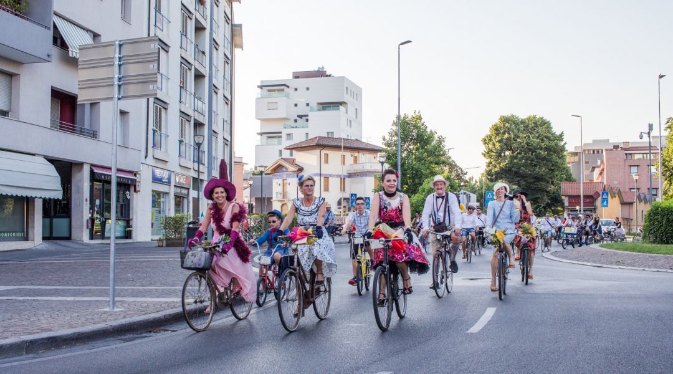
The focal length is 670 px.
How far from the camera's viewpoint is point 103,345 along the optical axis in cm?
732

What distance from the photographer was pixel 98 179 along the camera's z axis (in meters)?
27.5

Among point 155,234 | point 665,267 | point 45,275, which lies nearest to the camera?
point 45,275

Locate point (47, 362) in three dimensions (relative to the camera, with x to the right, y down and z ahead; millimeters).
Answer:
(-2750, 1667, 6332)

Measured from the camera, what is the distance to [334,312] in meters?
9.49

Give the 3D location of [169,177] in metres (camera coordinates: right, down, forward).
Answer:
(-8.87, -0.51, 35.34)

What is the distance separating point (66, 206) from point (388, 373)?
23.4 m

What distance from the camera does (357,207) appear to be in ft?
43.8

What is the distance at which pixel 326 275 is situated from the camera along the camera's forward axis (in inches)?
334

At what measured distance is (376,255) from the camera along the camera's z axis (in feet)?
25.7

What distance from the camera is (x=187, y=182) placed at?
39156 millimetres

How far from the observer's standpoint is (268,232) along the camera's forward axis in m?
10.4

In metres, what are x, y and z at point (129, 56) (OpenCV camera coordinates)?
(-2.99, -1.89, 9.65)

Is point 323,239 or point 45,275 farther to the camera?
point 45,275

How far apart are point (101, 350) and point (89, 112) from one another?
21683 mm

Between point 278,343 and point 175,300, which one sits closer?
point 278,343

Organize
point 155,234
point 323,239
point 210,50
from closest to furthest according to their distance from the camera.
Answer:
point 323,239, point 210,50, point 155,234

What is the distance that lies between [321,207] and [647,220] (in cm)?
1997

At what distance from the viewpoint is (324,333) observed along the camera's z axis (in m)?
7.70

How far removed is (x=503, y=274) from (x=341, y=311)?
273 cm

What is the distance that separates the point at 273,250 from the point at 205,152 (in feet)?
112

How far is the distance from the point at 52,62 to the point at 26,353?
62.2 feet

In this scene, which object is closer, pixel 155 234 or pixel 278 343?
pixel 278 343
